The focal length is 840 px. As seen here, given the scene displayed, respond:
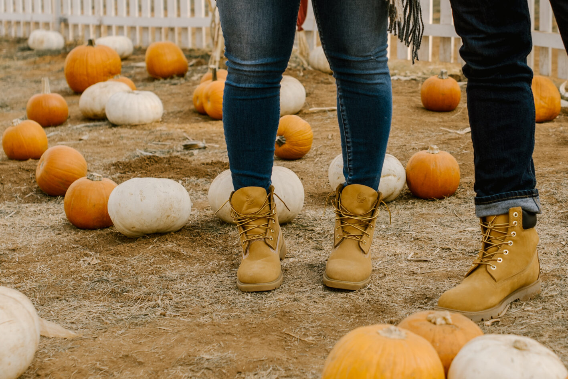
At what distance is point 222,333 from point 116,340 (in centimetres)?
29

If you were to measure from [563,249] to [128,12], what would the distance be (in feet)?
28.3

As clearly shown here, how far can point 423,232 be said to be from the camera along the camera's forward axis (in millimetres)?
3252

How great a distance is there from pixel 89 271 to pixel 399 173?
4.68ft

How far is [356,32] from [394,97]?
12.5ft

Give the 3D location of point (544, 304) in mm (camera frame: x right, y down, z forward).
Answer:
(755, 334, 2382)

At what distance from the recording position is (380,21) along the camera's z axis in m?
2.58

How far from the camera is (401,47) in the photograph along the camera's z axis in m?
8.39

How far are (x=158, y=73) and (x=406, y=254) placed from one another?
5007 mm

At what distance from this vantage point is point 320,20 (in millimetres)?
2640

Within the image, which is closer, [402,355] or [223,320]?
[402,355]

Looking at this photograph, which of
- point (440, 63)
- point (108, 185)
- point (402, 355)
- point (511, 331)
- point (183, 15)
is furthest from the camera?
point (183, 15)

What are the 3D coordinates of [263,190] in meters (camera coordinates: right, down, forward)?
(-0.06, 0.00, 2.78)

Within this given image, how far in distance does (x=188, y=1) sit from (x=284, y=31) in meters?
7.27

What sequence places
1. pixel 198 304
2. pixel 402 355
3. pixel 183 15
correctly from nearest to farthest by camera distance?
pixel 402 355
pixel 198 304
pixel 183 15

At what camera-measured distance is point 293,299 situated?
8.53 feet

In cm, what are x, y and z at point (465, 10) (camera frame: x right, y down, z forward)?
(48, -48, 221)

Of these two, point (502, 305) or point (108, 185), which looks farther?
point (108, 185)

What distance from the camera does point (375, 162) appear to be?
2.72 m

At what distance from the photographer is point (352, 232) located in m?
2.72

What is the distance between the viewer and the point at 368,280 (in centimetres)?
269

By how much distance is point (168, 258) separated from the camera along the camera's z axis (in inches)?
122

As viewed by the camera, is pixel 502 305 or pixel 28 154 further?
pixel 28 154
